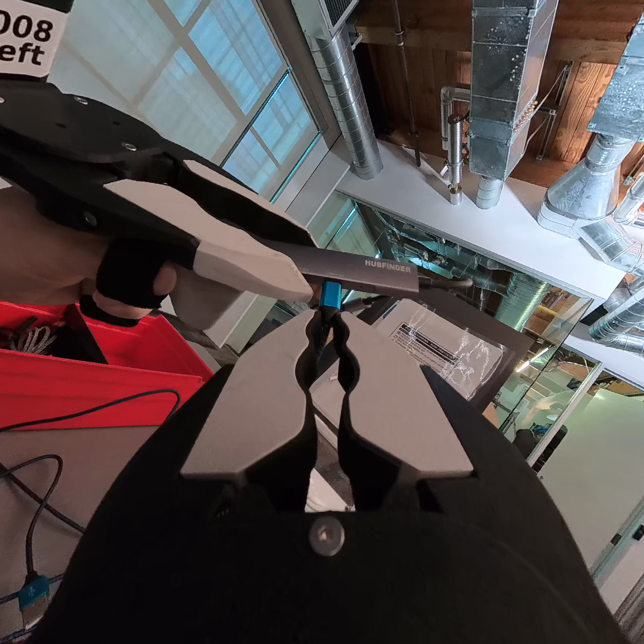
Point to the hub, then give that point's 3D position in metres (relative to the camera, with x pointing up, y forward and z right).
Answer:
(360,272), at (0.026, 0.155, 0.020)

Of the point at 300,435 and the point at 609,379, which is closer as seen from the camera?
the point at 300,435

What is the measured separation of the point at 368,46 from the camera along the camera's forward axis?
9.629ft

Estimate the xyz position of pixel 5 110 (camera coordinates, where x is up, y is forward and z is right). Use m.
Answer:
(0.077, 0.114, -0.116)

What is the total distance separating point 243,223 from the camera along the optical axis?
0.545 feet

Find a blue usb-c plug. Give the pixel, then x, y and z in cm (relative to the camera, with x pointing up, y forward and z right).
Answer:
[329,294], at (1.4, 14.8, 0.4)

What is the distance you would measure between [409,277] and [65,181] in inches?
5.77

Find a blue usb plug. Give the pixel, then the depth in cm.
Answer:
(33, 595), 19.7 cm

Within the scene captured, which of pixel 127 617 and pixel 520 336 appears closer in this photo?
pixel 127 617

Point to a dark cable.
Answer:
(32,494)

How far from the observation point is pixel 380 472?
2.61 inches

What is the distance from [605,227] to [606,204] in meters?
0.17

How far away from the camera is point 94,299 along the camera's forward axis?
0.574 ft

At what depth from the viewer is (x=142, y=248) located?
0.13 metres

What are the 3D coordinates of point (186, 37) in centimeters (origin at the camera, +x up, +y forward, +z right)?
(214.8, 233.0, -102.3)

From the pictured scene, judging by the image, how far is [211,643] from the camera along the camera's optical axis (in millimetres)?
39

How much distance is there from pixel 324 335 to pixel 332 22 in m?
2.83

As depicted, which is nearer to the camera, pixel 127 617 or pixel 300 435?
pixel 127 617

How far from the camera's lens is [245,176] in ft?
10.65

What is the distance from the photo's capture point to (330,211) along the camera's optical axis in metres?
3.85

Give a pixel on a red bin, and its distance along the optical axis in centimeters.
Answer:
(75, 378), 32.0 centimeters

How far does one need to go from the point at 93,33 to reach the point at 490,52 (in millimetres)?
2462
